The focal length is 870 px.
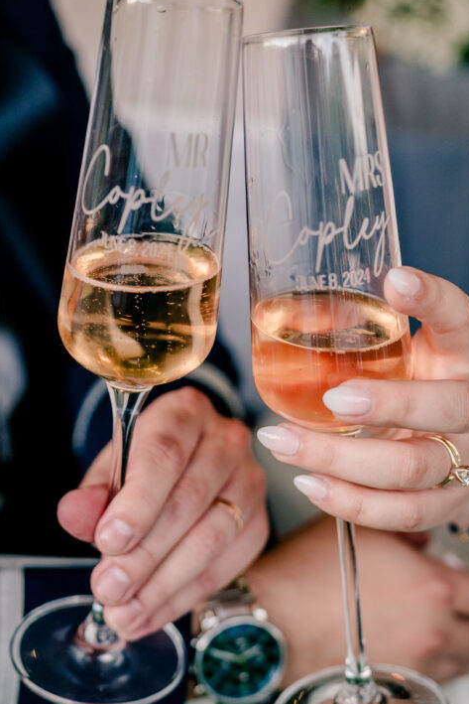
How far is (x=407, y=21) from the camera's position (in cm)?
424

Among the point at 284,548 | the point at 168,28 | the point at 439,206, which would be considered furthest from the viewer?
the point at 439,206

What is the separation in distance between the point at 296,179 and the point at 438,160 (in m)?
3.22

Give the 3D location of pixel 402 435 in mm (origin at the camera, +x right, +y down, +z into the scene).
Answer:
(132, 65, 681)

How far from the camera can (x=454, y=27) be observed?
4.17 meters

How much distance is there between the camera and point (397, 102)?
4.47 metres

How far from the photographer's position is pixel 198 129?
603 mm

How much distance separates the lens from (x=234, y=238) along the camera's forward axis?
1622 millimetres

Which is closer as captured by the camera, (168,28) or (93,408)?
(168,28)

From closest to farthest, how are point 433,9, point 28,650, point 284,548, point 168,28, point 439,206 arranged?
1. point 168,28
2. point 28,650
3. point 284,548
4. point 439,206
5. point 433,9

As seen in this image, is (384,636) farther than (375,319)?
Yes

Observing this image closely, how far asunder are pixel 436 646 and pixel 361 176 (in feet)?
1.74

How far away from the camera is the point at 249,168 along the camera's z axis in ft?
1.97

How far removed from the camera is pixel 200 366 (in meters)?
1.12

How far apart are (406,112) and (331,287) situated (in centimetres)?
416

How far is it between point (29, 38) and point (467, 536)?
97 cm

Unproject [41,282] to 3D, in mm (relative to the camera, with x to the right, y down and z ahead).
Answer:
(-284, -102, 1285)

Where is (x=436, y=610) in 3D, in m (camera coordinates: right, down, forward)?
(0.21, 0.27, 0.91)

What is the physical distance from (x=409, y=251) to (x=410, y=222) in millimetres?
212

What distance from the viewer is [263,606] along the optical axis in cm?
89

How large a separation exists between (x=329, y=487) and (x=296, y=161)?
233 millimetres

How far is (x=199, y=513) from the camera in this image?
2.50ft

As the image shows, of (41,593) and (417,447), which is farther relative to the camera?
(41,593)
